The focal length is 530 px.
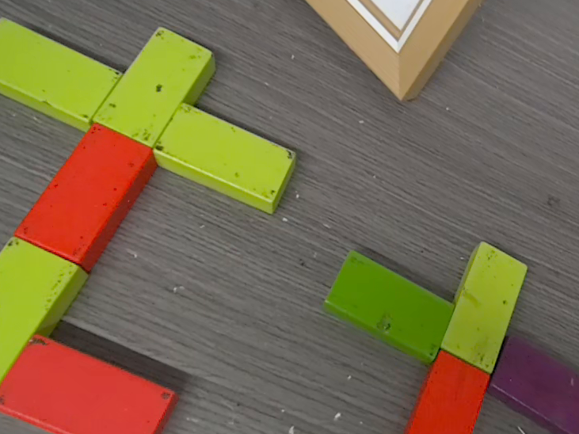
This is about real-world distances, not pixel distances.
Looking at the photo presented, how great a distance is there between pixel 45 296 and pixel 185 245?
0.058 m

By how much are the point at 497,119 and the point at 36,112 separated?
0.803ft

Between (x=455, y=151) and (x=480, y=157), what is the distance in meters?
0.016

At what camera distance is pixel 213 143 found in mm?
285

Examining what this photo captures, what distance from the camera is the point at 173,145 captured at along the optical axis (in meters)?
0.285

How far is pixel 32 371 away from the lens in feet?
0.817

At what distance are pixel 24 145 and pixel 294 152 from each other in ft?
0.417

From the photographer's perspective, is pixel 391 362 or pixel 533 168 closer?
pixel 391 362

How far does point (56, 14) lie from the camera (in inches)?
13.21

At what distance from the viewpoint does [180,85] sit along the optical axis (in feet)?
0.966

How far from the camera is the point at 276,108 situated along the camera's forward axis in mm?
312

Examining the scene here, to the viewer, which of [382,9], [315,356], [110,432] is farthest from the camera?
[382,9]

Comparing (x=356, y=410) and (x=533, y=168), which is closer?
(x=356, y=410)

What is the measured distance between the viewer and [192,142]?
0.285 metres

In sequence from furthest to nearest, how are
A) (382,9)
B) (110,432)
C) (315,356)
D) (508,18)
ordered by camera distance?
(508,18), (382,9), (315,356), (110,432)

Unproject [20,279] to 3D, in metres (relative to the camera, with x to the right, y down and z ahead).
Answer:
(-0.104, 0.025, 0.261)

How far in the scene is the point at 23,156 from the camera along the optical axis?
0.305 metres

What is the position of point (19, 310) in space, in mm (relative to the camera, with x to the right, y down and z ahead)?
(-103, 36, 256)

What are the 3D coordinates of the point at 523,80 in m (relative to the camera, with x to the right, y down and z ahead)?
(0.150, -0.084, 0.321)

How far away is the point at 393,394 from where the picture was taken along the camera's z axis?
0.827 feet

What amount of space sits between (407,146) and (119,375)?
0.176 m

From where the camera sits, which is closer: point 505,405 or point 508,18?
point 505,405

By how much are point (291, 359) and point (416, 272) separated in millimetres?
75
